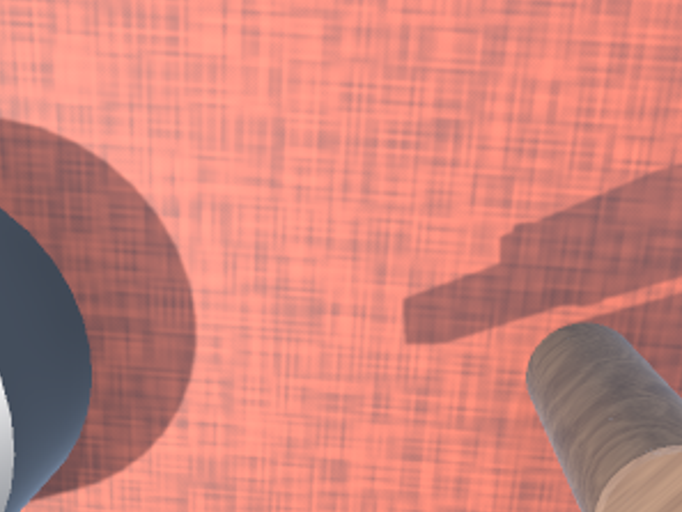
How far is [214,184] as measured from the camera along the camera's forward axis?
20.9cm

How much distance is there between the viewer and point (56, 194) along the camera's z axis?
213 millimetres

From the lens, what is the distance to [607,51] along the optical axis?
0.648 feet

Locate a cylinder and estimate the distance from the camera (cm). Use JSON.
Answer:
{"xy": [639, 462], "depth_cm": 13.4}

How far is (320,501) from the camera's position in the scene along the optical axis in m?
0.23

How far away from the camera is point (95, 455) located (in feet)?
0.74
